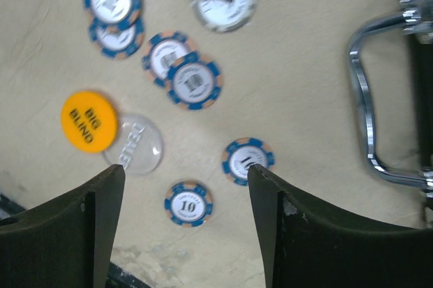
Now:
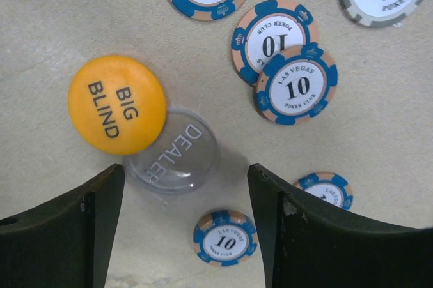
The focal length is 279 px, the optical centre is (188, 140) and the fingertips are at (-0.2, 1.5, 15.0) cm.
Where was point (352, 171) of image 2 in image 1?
[264, 133]
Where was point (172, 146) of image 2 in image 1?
[128, 140]
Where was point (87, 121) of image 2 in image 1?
[74, 135]
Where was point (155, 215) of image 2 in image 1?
[135, 194]
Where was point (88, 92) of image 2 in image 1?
[71, 116]
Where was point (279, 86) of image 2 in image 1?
[180, 84]
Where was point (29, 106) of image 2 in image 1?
[43, 134]
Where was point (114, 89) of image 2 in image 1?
[83, 112]
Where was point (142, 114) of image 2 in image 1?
[102, 123]
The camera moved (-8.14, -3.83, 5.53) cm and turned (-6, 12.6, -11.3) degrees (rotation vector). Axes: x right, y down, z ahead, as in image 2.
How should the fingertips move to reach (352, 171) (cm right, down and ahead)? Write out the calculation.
Match in image 1: (264, 133)
Lens distortion: small
With the camera's turn undone = (264, 133) rotated by (6, -12.6, 11.3) degrees = (204, 113)
Parallax in x = 204 - 352 = -148 px
Pixels from centre = 204 - 188 = 16 px
Depth = (focal length * move right - pixels from centre * move ahead) / parallax = (279 * (-8.14) - 16 * 5.53) / (-148) = (-2271.06 - 88.48) / (-148) = -2359.54 / (-148) = 15.9 cm
Right of the camera = (x - centre x) * depth / focal length = (352 - 188) * 15.9 / 279 = 9.3 cm
Down from the camera = (y - centre y) * depth / focal length = (171 - 140) * 15.9 / 279 = 1.8 cm
Offset = (right, down, depth) - fingertips = (9.3, 1.8, 15.9) - (-0.2, 1.5, 15.0) = (9.5, 0.3, 0.9) cm
Would closing now pinch that exact spot? no
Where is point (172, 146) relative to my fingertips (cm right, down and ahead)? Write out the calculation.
Match in image 1: (128, 140)
Lens distortion: small
With the camera's turn undone = (128, 140) rotated by (6, -12.6, 11.3) degrees = (63, 90)
Parallax in x = 63 - 172 = -109 px
Pixels from centre = 63 - 188 = -125 px
Depth = (focal length * move right - pixels from centre * move ahead) / parallax = (279 * (-8.14) - (-125) * 5.53) / (-109) = (-2271.06 - (-691.25)) / (-109) = -1579.81 / (-109) = 14.5 cm
Right of the camera = (x - centre x) * depth / focal length = (172 - 188) * 14.5 / 279 = -0.8 cm
Down from the camera = (y - centre y) * depth / focal length = (146 - 140) * 14.5 / 279 = 0.3 cm
Offset = (right, down, depth) - fingertips = (-0.8, 0.3, 14.5) - (-0.2, 1.5, 15.0) = (-0.6, -1.2, -0.5) cm
Would closing now pinch that exact spot? maybe
